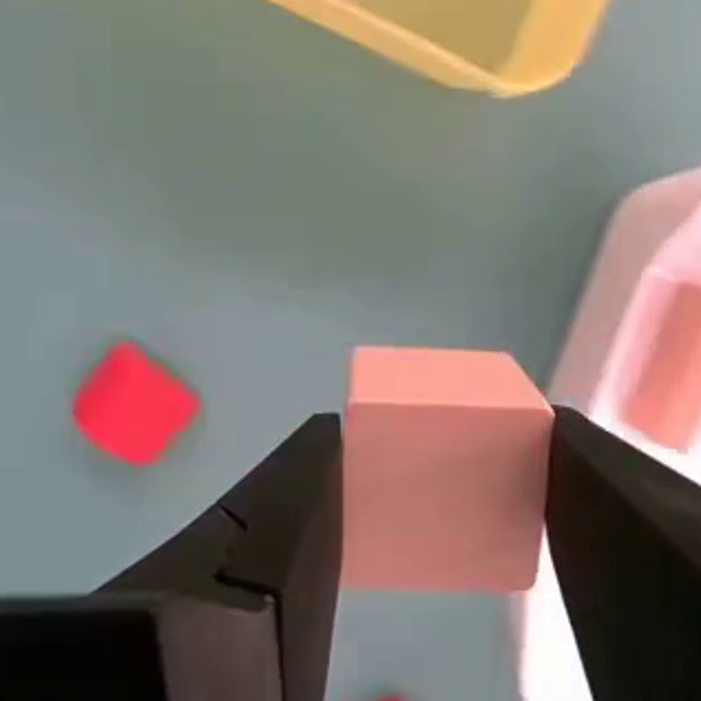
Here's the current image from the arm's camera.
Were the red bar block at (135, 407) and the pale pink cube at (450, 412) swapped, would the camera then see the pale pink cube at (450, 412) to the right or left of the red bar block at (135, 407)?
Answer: left
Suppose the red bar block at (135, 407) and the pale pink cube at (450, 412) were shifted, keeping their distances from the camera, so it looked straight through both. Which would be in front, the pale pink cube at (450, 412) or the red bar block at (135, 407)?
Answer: the pale pink cube
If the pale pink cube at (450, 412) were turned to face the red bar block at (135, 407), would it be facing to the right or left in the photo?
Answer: left
